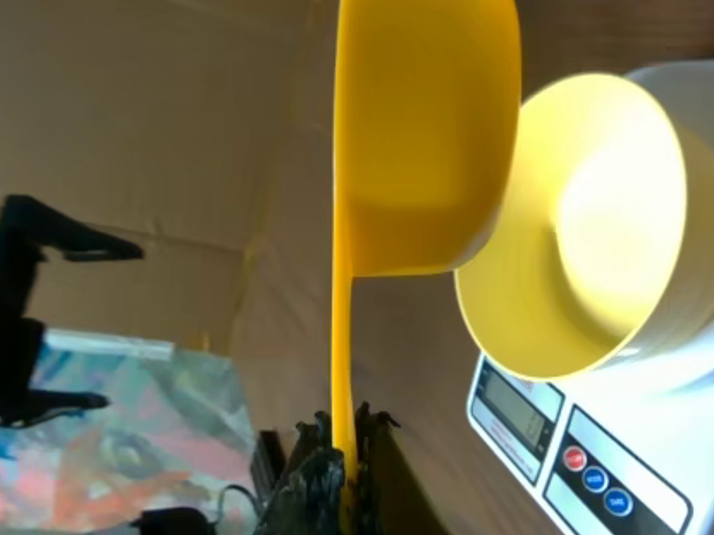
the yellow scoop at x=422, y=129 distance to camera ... 10 centimetres
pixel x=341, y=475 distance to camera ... 7 centimetres
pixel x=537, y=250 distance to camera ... 27 centimetres
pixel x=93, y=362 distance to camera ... 99 centimetres
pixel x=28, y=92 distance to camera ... 82 centimetres
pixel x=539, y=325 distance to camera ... 25 centimetres
